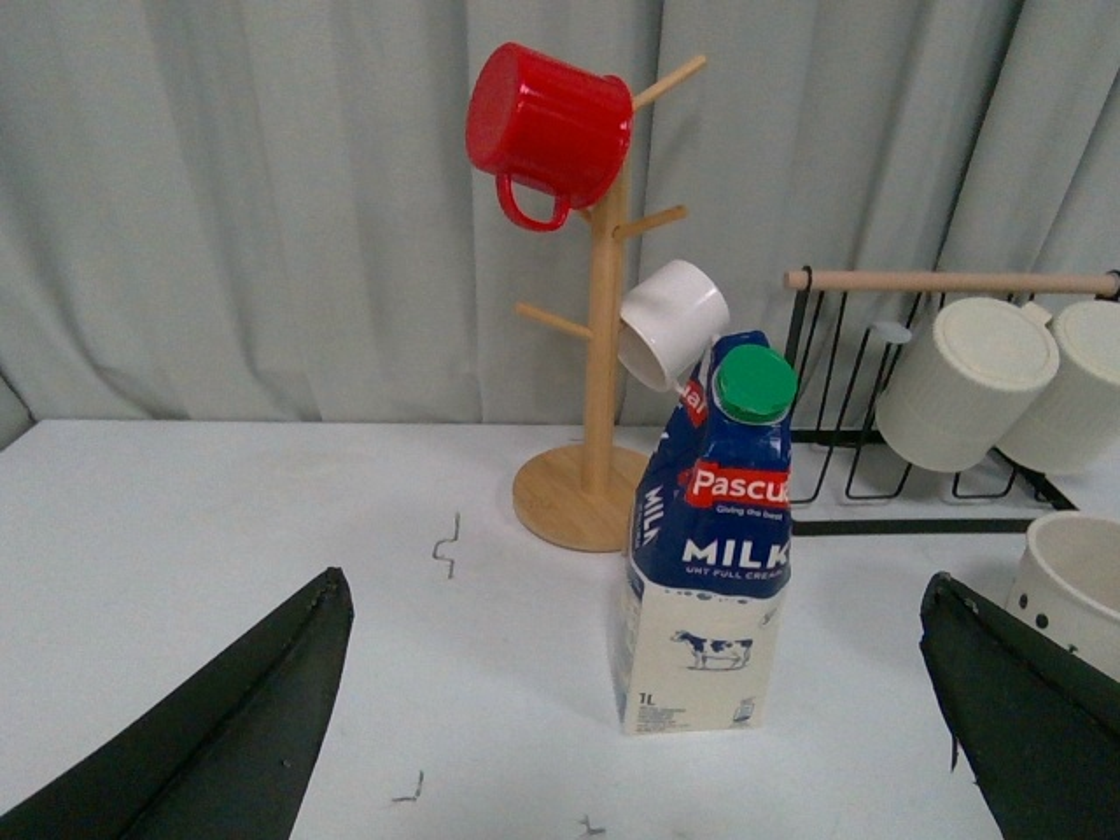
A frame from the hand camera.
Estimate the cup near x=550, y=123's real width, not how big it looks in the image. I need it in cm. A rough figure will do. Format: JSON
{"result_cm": 9}
